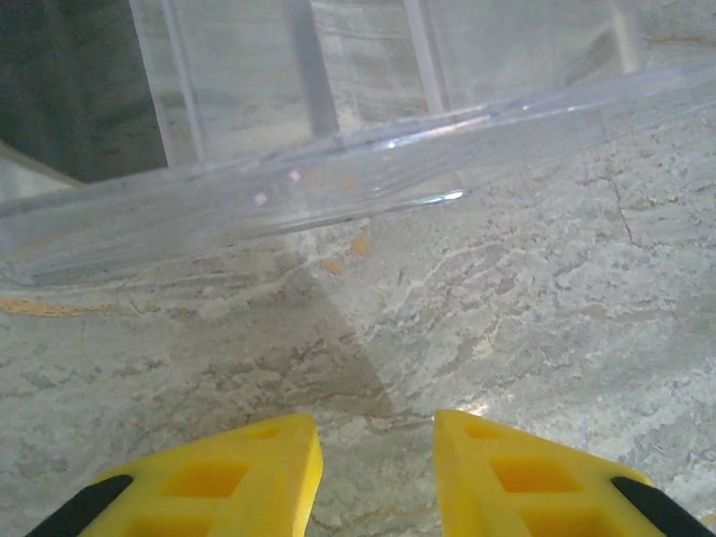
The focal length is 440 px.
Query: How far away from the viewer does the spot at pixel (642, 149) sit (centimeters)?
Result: About 12.0 cm
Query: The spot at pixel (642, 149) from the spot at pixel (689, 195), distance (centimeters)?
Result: About 2.1 cm
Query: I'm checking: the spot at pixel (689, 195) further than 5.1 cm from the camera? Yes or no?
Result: Yes
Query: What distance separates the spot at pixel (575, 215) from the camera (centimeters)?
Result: About 11.3 cm
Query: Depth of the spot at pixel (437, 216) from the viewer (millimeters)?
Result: About 102 mm
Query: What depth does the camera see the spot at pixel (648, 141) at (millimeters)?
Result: About 120 mm
